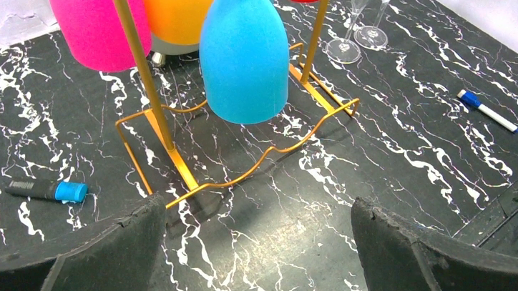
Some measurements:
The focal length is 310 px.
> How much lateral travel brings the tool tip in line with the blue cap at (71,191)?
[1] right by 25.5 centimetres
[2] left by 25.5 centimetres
2
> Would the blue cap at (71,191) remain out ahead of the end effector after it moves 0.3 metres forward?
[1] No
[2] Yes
1
